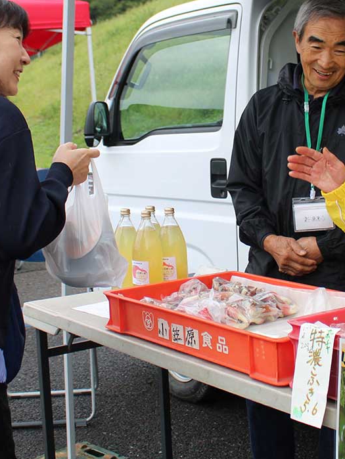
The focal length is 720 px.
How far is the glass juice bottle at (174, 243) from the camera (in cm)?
254.5
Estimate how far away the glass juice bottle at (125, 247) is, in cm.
267.4
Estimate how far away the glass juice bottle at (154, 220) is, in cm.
255.1
